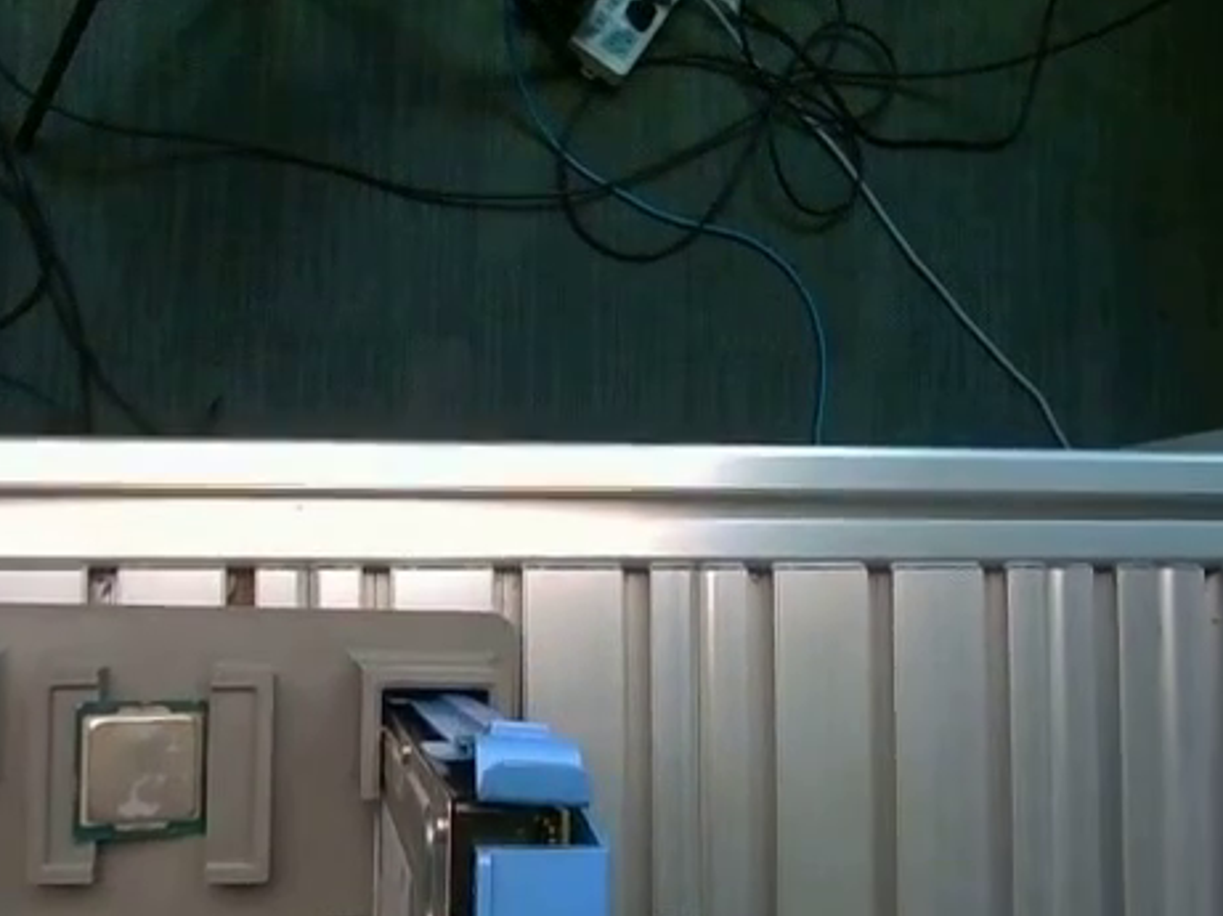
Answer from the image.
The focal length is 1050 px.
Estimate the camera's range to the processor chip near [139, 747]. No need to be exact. It's about 11 inches away.
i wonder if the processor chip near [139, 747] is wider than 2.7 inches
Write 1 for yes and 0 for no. 0
